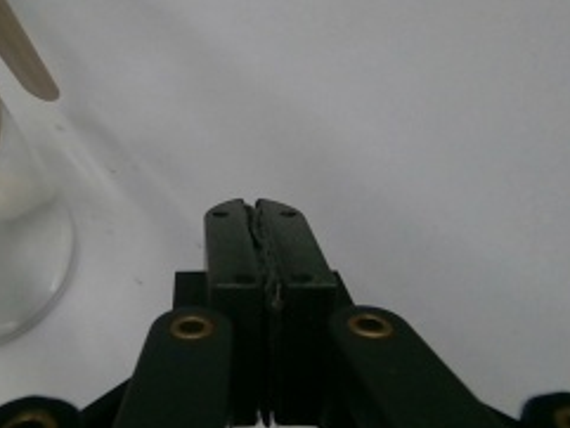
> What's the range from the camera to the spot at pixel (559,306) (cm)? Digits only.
20
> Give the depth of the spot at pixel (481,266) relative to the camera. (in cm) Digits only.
21
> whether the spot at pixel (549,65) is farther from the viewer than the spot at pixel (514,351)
Yes.
